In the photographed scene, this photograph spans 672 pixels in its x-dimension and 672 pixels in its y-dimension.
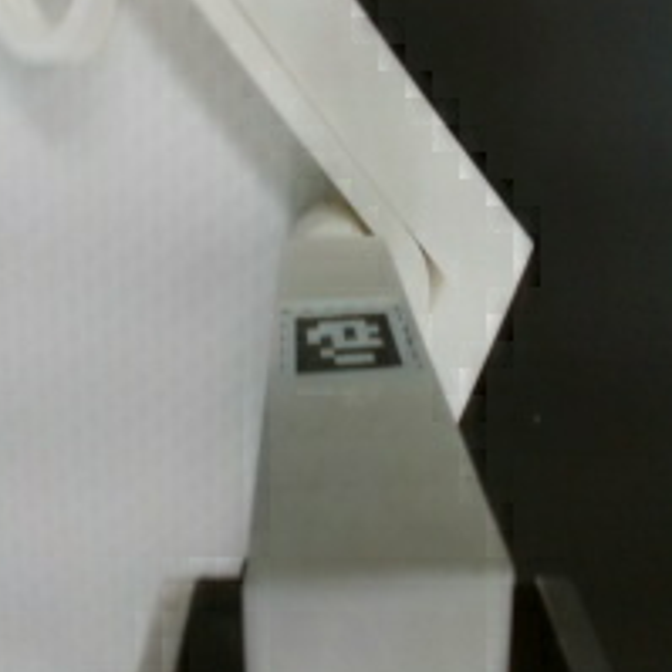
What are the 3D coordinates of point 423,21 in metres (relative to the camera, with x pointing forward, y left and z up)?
(0.183, -0.030, 0.060)

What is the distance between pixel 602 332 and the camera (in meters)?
0.205

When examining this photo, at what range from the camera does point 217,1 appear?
0.151 m

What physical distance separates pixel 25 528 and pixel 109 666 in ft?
0.142

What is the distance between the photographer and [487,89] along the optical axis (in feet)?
0.616

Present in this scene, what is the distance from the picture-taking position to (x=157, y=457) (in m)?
0.196

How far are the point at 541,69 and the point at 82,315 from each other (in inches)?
6.60

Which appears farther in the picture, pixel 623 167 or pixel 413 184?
pixel 623 167

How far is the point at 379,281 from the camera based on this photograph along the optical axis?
0.126 meters

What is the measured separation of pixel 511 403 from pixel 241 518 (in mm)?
106

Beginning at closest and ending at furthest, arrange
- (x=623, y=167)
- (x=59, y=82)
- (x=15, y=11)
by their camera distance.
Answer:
(x=15, y=11), (x=59, y=82), (x=623, y=167)

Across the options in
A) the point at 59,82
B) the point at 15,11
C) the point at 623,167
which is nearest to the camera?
the point at 15,11

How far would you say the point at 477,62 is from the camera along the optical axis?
0.610ft

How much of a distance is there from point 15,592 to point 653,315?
24.8cm

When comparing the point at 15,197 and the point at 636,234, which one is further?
the point at 636,234

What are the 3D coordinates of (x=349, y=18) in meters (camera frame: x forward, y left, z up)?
(0.155, -0.004, 0.052)

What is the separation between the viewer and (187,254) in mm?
186

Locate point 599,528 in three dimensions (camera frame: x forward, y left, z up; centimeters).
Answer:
(21.7, -10.6, -4.4)

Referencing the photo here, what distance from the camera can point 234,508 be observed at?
0.659 ft

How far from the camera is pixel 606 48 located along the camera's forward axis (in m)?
0.189

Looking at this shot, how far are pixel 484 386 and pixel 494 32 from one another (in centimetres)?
7.2

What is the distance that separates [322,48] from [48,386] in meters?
0.118

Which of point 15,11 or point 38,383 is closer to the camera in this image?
point 15,11
